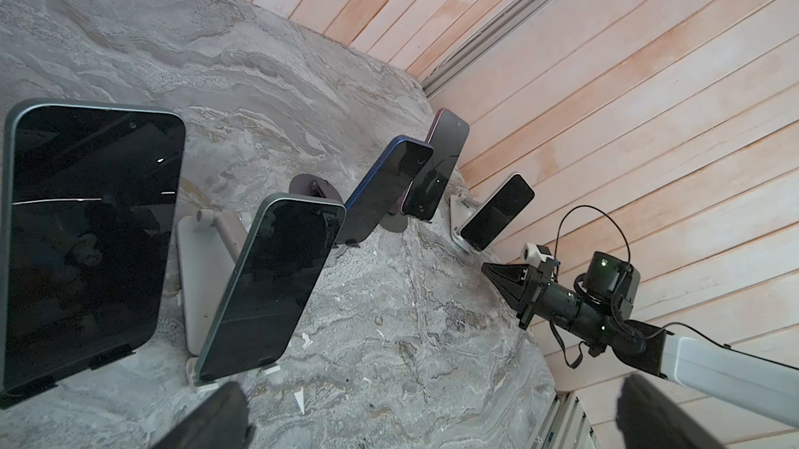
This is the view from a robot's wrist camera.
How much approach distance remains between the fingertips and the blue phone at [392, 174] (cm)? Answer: About 30.1 cm.
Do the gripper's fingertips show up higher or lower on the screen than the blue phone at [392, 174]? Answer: The gripper's fingertips are lower in the photo.
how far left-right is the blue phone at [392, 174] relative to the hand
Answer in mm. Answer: For the blue phone at [392, 174]: 37 mm left.
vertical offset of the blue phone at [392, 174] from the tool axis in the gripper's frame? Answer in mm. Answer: Move 83 mm down.
